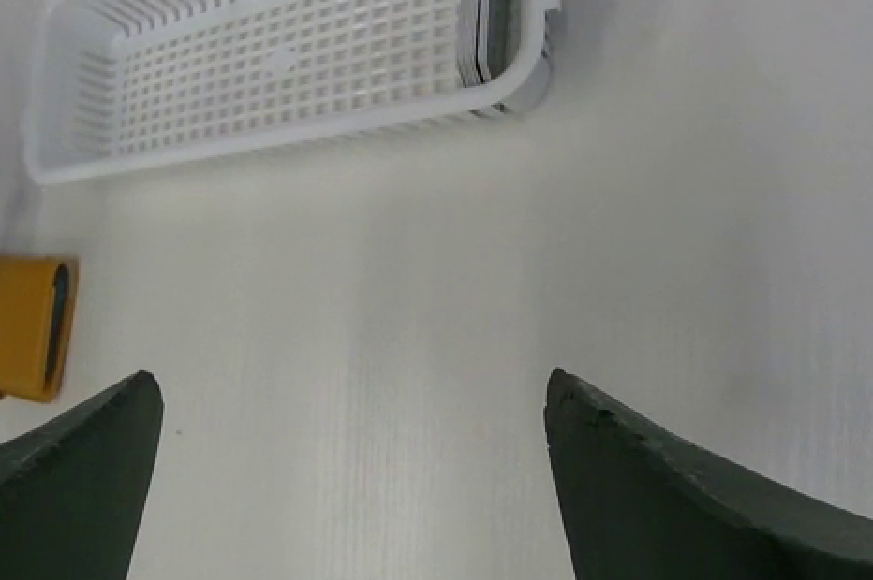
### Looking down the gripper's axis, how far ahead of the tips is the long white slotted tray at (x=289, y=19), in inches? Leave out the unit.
8.9

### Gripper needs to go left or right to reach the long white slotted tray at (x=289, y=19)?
left

